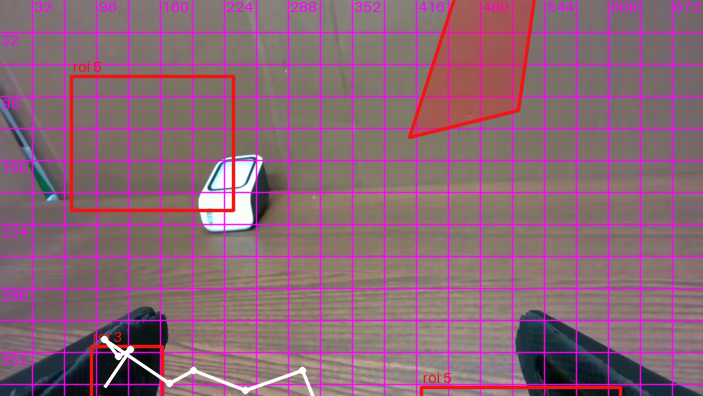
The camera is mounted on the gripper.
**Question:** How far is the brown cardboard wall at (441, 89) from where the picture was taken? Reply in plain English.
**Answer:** Somewhere near 562 millimetres.

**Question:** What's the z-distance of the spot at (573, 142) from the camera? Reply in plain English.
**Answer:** I'd estimate 548 millimetres.

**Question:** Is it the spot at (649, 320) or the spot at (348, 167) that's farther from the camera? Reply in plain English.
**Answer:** Probably the spot at (348, 167).

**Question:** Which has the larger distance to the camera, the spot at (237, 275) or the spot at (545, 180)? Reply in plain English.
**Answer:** The spot at (545, 180) sits farther back.

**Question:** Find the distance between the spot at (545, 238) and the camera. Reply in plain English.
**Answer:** Looks like 438 millimetres.

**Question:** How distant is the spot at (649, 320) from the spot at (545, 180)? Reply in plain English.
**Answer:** About 309 millimetres, straight-line.

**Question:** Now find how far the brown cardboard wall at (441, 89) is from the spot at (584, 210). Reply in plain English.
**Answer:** Somewhere around 269 millimetres.

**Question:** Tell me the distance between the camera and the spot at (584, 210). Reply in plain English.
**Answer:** Its depth is about 478 millimetres.

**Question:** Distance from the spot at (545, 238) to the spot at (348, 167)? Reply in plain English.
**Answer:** Approximately 347 millimetres.

